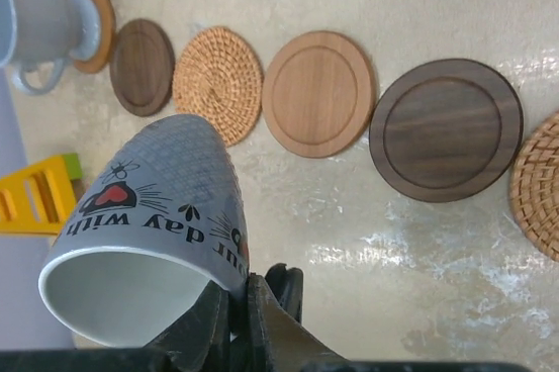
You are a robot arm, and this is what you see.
The dark brown coaster at pixel (448, 122): still ahead of the fingertips after they advance 0.33 m in the direction they face?
nope
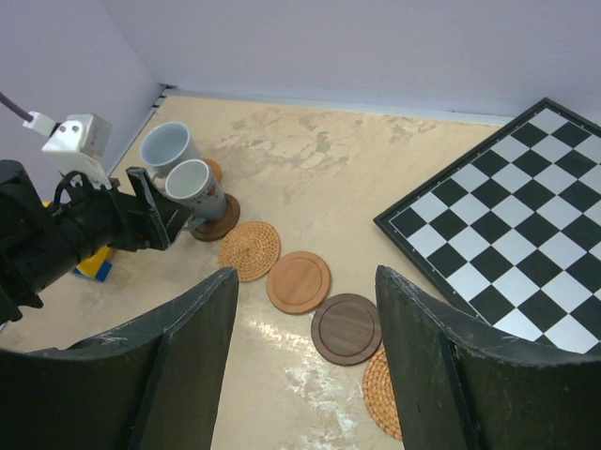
The woven coaster at pixel (251, 247): still ahead of the fingertips after they advance 0.6 m in the direction they face?
nope
